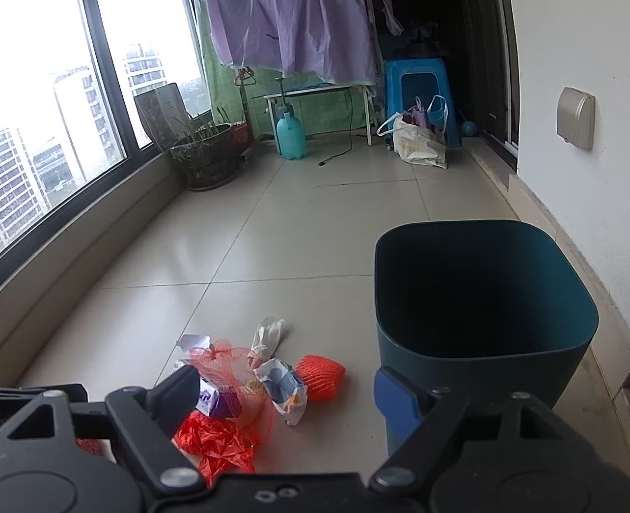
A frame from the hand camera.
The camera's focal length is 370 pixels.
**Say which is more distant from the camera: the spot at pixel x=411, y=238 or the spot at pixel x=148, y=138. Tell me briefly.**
The spot at pixel x=148, y=138.

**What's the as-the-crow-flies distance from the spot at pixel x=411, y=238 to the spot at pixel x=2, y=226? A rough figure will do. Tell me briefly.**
It comes to 1.1 meters.

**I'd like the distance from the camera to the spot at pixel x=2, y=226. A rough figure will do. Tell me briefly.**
Depth: 0.8 meters.

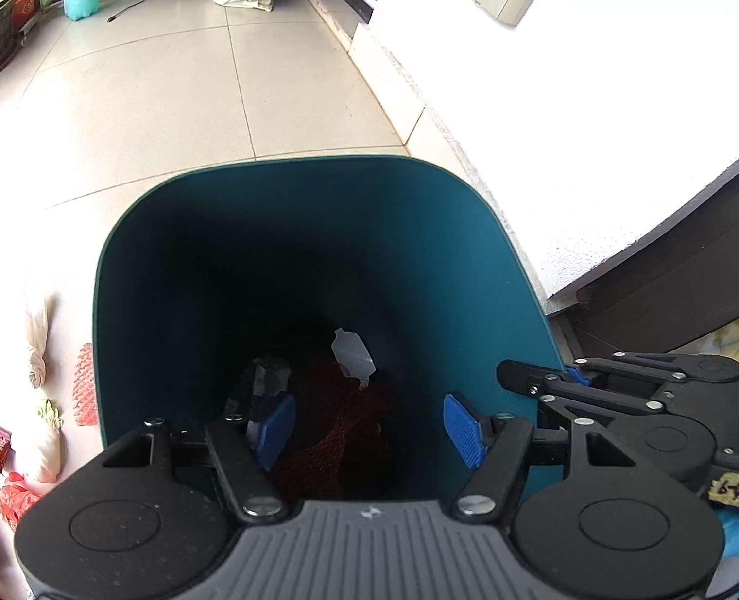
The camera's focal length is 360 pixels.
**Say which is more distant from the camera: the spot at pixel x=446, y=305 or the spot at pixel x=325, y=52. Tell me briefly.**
The spot at pixel x=325, y=52.

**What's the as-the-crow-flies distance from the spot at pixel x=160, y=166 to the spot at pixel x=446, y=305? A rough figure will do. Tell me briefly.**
It comes to 0.5 meters.

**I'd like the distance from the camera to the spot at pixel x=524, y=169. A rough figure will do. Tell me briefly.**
Depth: 0.4 meters.

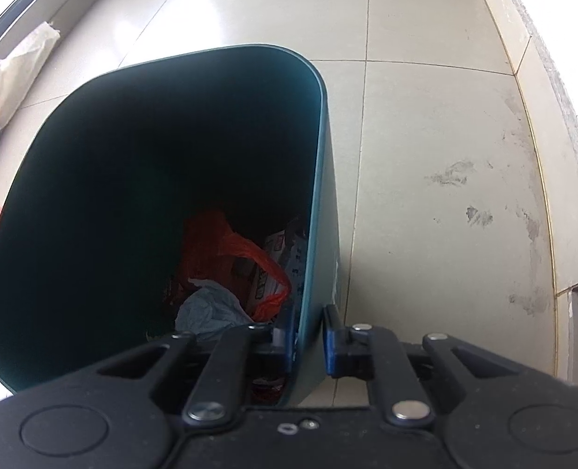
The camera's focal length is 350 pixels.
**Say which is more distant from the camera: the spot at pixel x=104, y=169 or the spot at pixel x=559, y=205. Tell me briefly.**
The spot at pixel x=559, y=205.

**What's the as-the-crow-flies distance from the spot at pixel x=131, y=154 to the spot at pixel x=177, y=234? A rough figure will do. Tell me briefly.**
It comes to 0.1 meters.

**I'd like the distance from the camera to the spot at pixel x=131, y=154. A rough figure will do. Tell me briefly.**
Depth: 0.3 meters.

